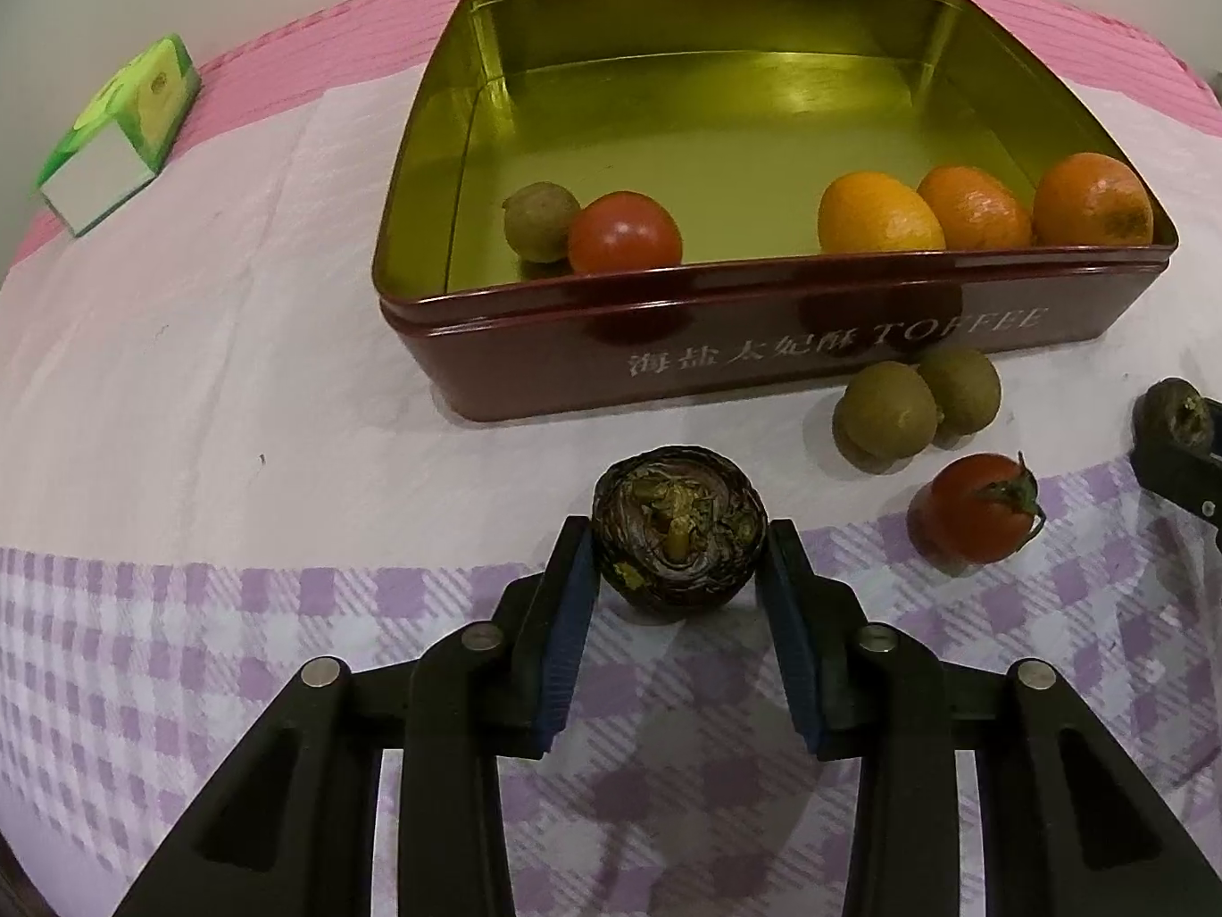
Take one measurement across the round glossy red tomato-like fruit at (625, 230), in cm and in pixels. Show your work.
Actual span ≈ 3.0 cm
Edges: (568, 234), (678, 228)
Apparent span = √((678 - 568)² + (234 - 228)²) = 110 px
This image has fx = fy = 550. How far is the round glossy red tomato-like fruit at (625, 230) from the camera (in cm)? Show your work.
Distance = focal length × actual span / apparent span = 550 × 3.0 / 110 = 15.0 cm
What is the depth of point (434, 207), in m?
0.151
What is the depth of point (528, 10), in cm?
19.0
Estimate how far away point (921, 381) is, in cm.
12.9
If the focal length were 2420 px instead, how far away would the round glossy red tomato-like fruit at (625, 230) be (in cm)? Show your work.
Distance = focal length × actual span / apparent span = 2420 × 3.0 / 110 = 66.0 cm
